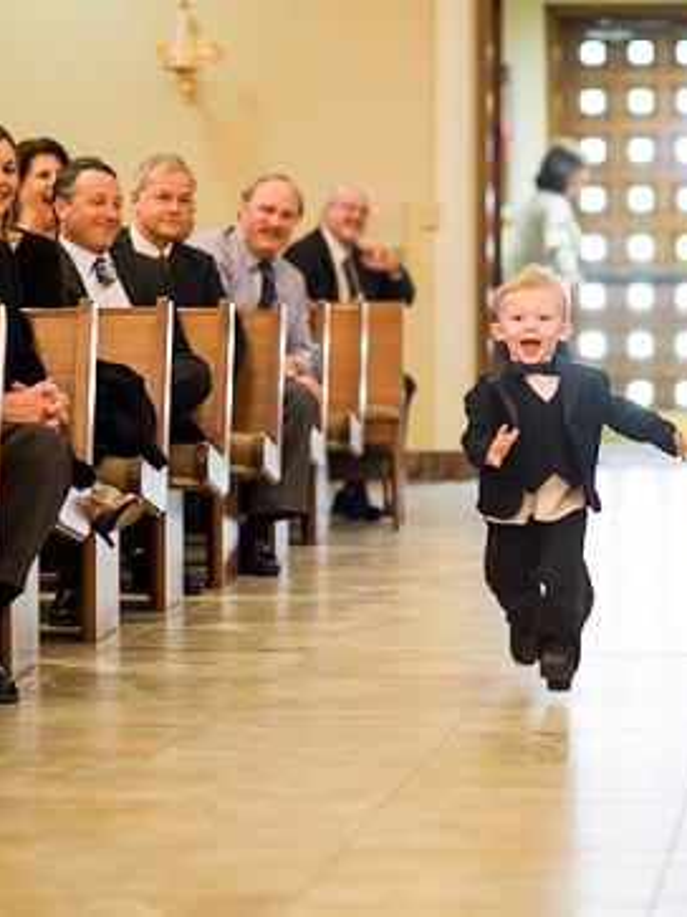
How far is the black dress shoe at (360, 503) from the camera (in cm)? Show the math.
Opposite edges: (332, 510), (382, 510)
Actual size parallel to the image plane ~ 21.5 cm
Size in the image = 382 - 332 = 50 px
Focal length ~ 2690 px
Distance from the camera = focal length * actual size / size in the image = 2690 * 21.5 / 50 = 1156.7 cm
